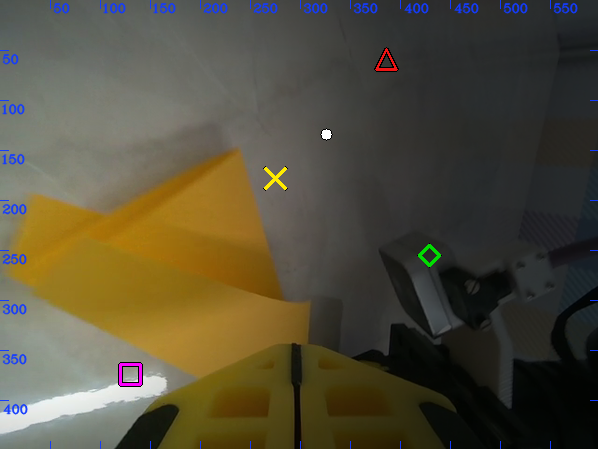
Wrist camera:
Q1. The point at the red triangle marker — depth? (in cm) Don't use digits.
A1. twenty centimetres

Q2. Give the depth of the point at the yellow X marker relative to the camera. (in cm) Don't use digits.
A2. sixteen centimetres

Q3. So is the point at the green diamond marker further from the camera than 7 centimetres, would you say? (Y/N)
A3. Y

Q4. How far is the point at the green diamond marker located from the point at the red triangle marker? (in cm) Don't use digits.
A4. eleven centimetres

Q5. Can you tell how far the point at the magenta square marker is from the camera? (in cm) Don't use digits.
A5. twelve centimetres

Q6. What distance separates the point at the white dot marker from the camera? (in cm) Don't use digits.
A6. eighteen centimetres

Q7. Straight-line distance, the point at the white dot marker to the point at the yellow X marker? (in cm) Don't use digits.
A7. four centimetres

